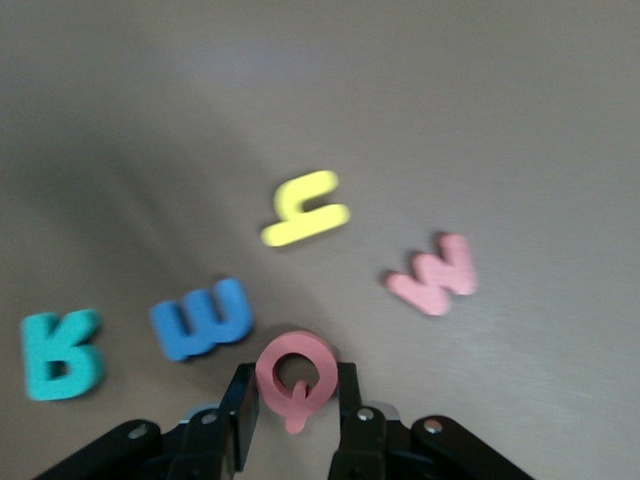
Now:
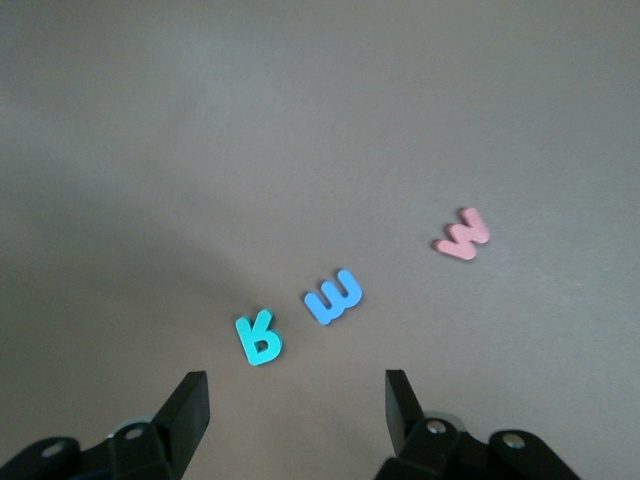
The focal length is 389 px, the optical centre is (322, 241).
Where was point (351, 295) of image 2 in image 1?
[231, 323]
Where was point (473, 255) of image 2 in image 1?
[442, 310]
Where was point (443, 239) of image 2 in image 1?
[402, 273]
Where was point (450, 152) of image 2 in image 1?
[447, 142]
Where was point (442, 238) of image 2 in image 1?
[401, 271]
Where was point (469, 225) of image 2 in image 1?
[448, 261]
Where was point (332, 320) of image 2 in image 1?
[191, 356]
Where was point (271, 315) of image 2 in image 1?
[94, 322]
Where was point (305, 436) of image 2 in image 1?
out of view
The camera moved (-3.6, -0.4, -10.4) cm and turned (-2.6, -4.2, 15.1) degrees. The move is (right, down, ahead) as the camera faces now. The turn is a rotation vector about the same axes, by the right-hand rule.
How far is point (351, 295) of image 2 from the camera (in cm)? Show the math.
Same point in image 1: (231, 323)
Lens distortion: small
Corrected for the turn = (231, 323) rotated by (2.6, 4.2, -15.1) degrees = (283, 321)
Parallax in x = 283 - 351 = -68 px
Pixels from centre = 283 - 322 = -39 px
Depth = (focal length · move right - pixels from centre · move ahead) / parallax = (389 · (-3.6) - (-39) · (-10.4)) / (-68) = (-1400.4 - 405.6) / (-68) = -1806 / (-68) = 26.6 cm
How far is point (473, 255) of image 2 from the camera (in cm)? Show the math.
Same point in image 1: (442, 310)
Lens distortion: small
Corrected for the turn = (442, 310) rotated by (2.6, 4.2, -15.1) degrees = (485, 256)
Parallax in x = 485 - 473 = 12 px
Pixels from centre = 485 - 322 = 163 px
Depth = (focal length · move right - pixels from centre · move ahead) / parallax = (389 · (-3.6) - 163 · (-10.4)) / 12 = (-1400.4 - (-1695.2)) / 12 = 294.8 / 12 = 24.6 cm
